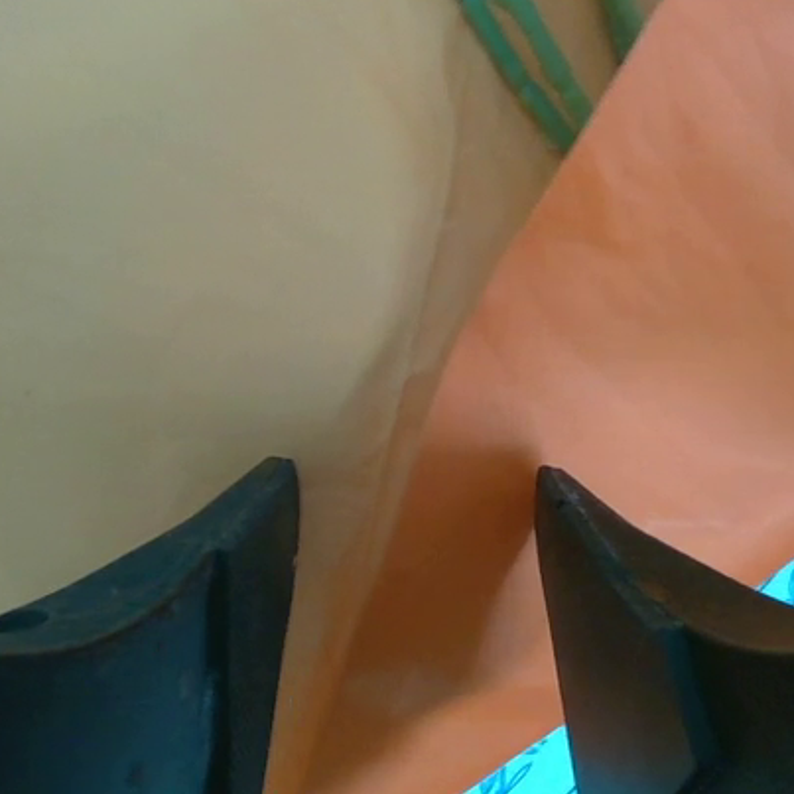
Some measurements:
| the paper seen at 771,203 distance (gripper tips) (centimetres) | 11 |
